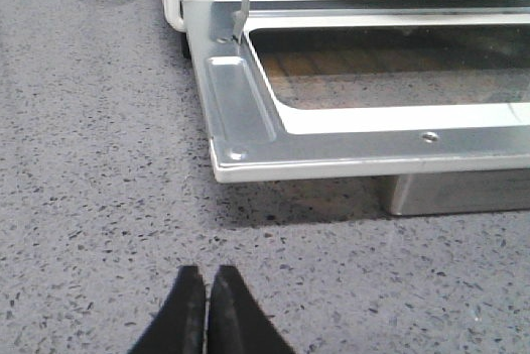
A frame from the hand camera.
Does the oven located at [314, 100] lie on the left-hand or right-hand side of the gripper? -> Right.
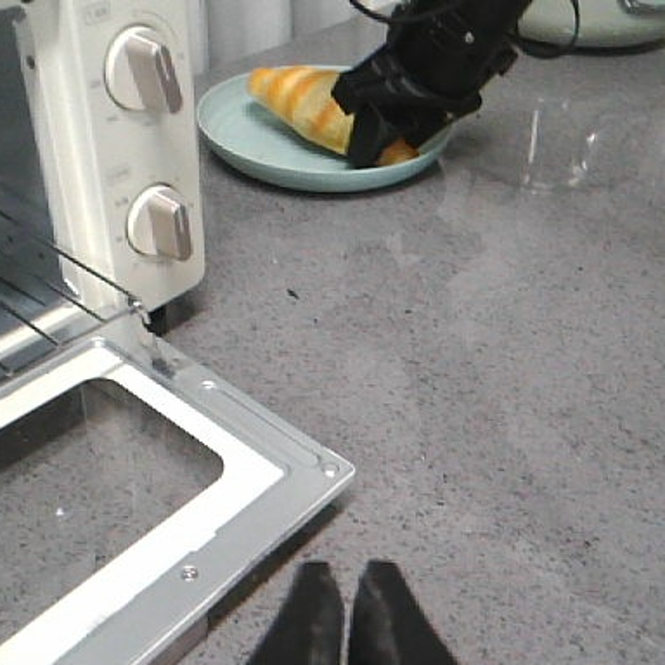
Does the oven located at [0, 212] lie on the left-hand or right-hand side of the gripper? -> Left.
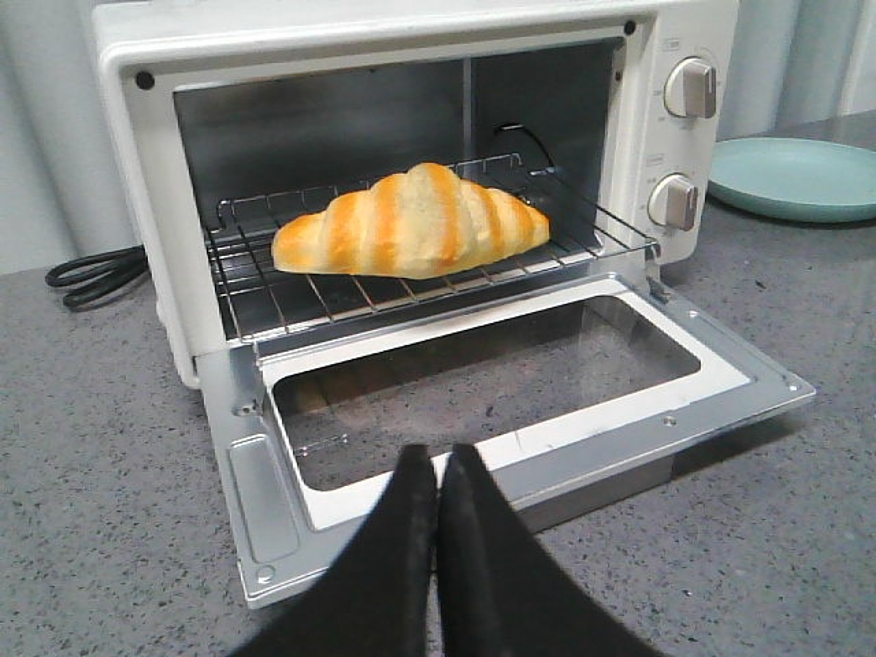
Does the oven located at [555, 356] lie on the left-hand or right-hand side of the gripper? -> Right.
